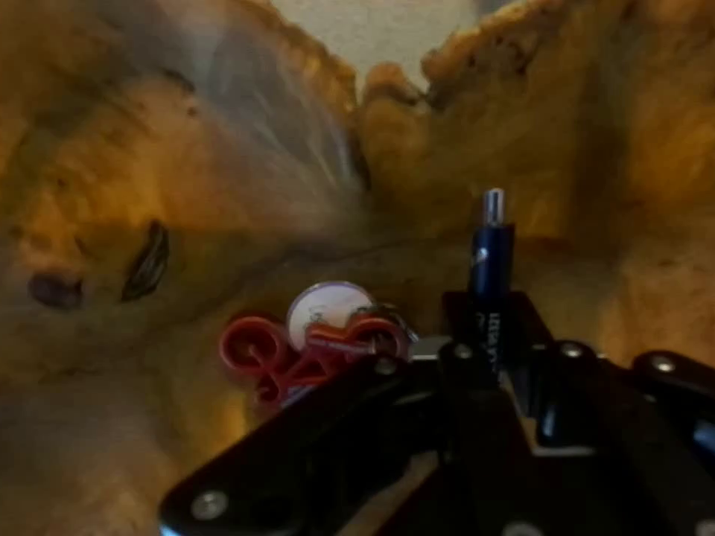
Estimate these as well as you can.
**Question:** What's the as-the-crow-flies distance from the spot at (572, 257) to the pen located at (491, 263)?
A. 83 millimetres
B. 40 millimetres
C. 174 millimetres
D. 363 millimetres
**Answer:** B. 40 millimetres

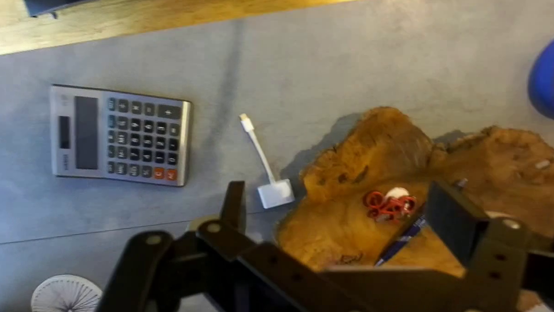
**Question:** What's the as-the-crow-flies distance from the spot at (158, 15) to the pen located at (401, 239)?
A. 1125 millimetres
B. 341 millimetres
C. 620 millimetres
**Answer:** A. 1125 millimetres

